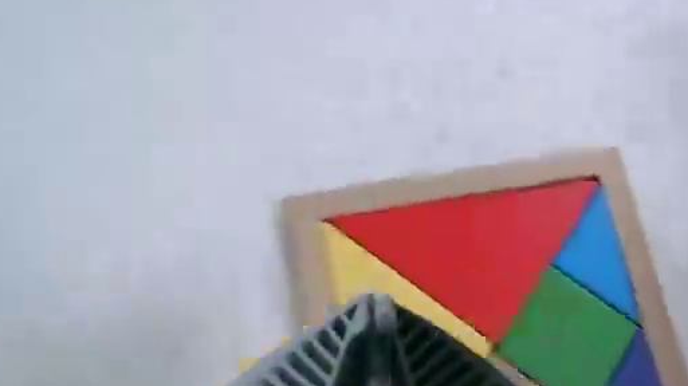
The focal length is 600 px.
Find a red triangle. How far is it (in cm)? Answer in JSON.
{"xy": [478, 251], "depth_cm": 19.8}
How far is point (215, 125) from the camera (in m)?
0.22
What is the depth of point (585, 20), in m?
0.23
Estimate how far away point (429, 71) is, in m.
0.22
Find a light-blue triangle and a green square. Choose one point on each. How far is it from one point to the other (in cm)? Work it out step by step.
Light-blue triangle: at (590, 258), depth ≈ 19.9 cm
Green square: at (566, 342), depth ≈ 19.1 cm
Difference across the image ≈ 2.8 cm
Depth difference = 19.9 - 19.1 = 0.8 cm
Straight-line distance = sqrt(difference across the image^2 + depth difference^2) = sqrt(2.8^2 + 0.8^2) = 2.9 cm
